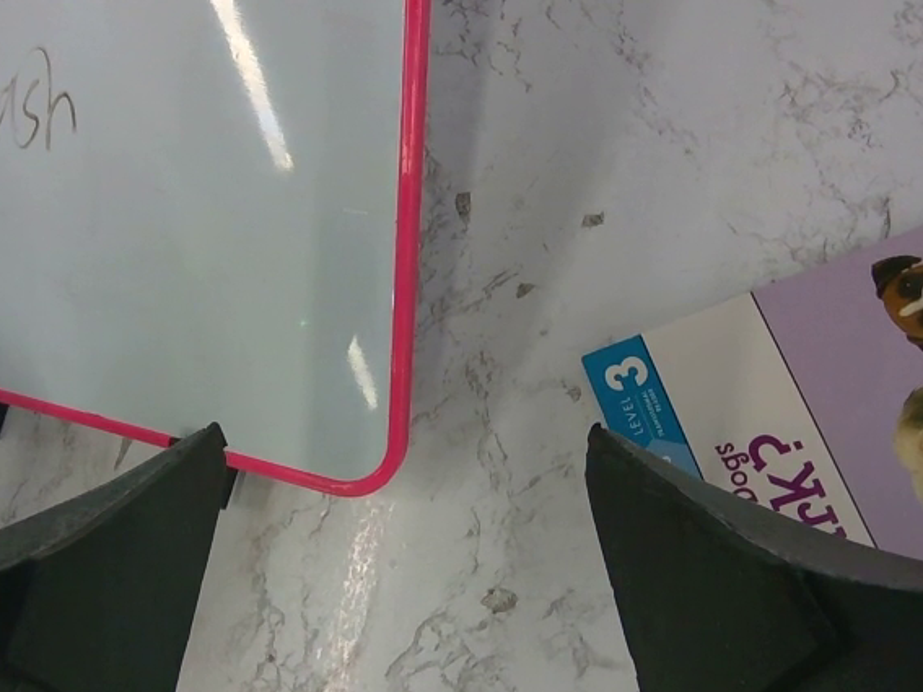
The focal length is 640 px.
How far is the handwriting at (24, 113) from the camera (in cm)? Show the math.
Physical size ≈ 3.3 cm
Endpoints: (23, 147), (26, 55)
Size in the image = √((26 − 23)² + (147 − 55)²) = 92 px
Distance = focal length × physical size ÷ size in the image = 640 × 3.3 ÷ 92 = 23.0 cm
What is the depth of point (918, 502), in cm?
20.0
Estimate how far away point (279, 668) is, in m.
0.255
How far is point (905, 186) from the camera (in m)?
0.230
